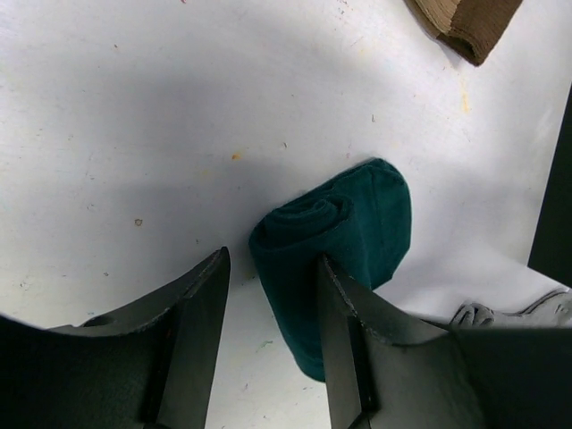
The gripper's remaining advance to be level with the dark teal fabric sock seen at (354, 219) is 0.6 inches.
